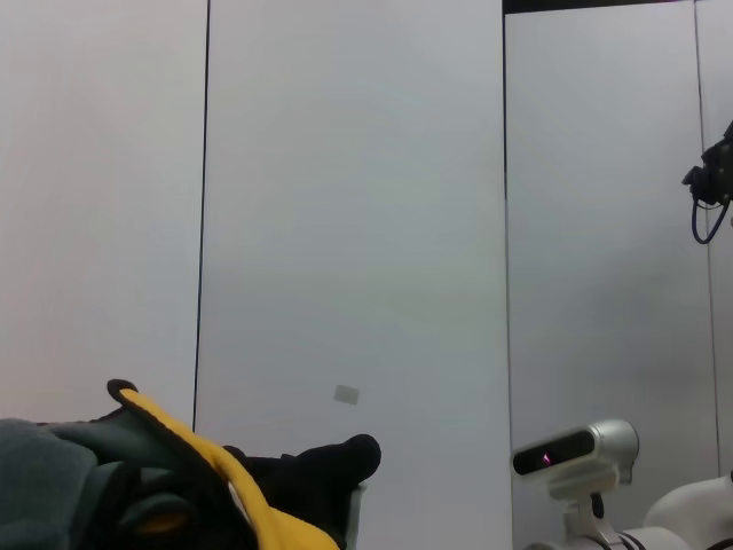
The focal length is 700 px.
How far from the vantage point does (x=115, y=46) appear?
804 millimetres

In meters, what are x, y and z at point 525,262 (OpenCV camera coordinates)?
(0.355, -0.033, 1.493)

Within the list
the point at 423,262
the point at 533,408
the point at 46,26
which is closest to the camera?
the point at 46,26

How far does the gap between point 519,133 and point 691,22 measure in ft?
1.42

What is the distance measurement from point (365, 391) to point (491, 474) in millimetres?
185

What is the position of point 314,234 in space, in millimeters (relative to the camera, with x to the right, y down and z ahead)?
(-58, -58, 911)

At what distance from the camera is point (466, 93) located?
3.009ft

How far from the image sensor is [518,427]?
1444 mm

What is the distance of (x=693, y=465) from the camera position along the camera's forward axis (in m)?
1.40

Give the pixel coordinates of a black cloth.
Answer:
[332, 463]

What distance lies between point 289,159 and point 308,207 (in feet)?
0.23

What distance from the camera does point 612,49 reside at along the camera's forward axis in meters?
1.53

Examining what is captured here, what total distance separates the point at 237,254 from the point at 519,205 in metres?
0.79

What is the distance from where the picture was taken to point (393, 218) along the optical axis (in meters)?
0.91

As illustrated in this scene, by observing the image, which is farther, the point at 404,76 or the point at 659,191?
the point at 659,191

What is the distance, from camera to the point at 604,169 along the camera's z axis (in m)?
1.50

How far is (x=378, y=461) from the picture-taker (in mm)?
562

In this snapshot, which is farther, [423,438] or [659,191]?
[659,191]

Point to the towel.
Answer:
(194, 458)
